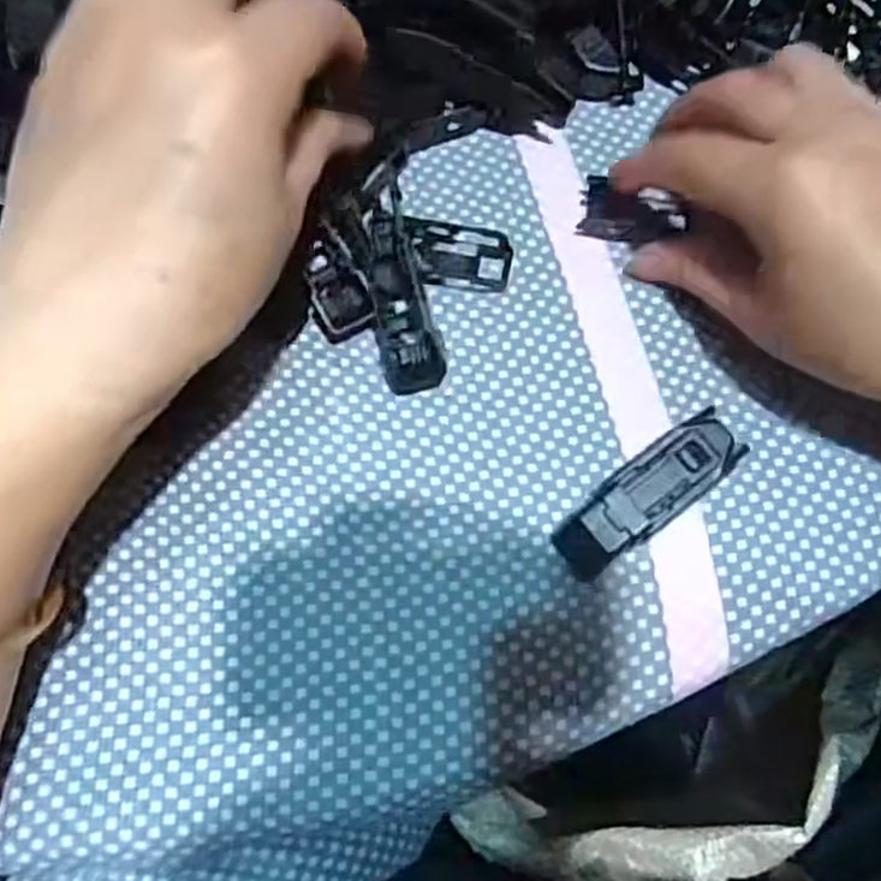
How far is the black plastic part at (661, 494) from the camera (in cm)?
25.9
